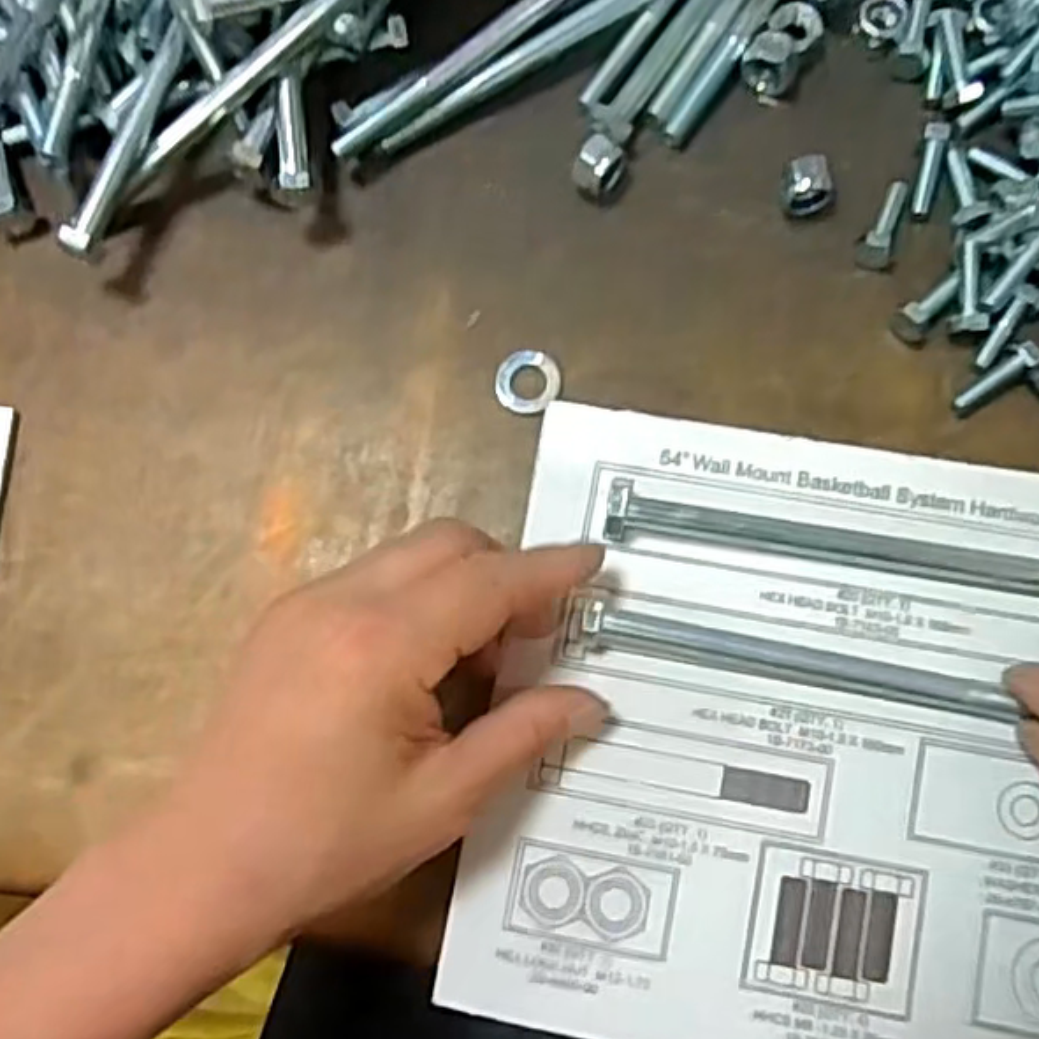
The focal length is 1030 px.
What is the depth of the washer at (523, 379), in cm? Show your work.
Edges: (493, 383), (561, 383)
True size: about 2.4 cm
Size in pixels = 561 - 493 = 68 px
Distance from the camera = focal length * true size / size in pixels = 1030 * 2.4 / 68 = 36.4 cm
